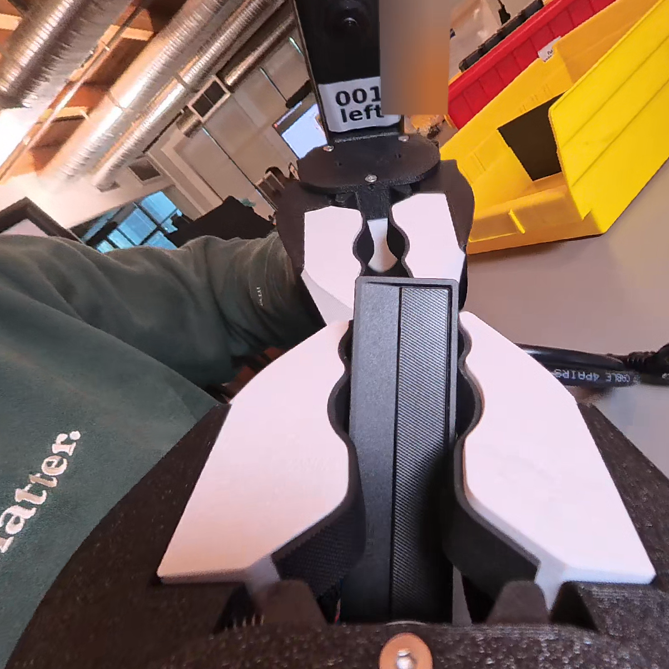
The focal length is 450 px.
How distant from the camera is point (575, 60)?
50.3 centimetres

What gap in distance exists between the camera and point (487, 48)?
926 mm

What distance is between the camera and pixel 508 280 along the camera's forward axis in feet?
1.219

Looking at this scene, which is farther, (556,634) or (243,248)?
(243,248)

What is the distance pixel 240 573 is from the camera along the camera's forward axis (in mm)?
64

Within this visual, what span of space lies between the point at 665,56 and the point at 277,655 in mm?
436

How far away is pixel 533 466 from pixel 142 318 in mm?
400

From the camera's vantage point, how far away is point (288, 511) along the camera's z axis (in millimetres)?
72

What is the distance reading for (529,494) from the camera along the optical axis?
0.068 metres

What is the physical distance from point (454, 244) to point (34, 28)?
4350 mm

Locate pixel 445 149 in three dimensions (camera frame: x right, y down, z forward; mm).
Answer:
(124, -199, 479)

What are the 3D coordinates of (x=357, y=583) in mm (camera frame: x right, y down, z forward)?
(6, 53, 94)

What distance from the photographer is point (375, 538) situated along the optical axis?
9.5 centimetres

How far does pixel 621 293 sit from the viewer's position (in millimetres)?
252

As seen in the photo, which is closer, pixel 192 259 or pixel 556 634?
pixel 556 634

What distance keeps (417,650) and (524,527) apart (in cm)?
2.5

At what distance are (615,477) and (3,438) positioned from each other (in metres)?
0.315

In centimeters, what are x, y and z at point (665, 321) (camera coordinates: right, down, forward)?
(17.3, -0.7, 20.9)

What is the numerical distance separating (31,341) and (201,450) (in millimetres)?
316

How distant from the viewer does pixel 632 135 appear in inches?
12.07
